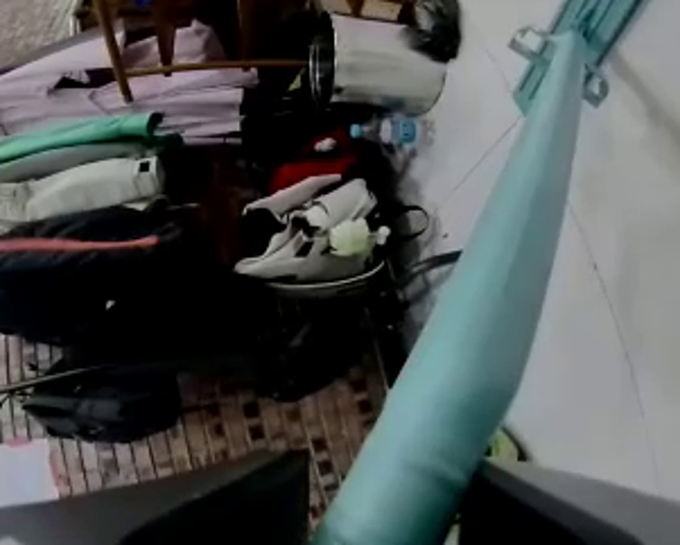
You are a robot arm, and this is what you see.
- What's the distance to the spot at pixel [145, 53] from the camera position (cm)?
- About 95.8cm.
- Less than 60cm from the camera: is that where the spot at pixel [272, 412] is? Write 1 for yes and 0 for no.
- 0
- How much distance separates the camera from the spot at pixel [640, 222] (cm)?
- Roughly 38.3cm from the viewpoint.
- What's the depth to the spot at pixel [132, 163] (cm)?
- 69.6cm or so.
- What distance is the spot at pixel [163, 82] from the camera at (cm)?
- Looks like 96.5cm.
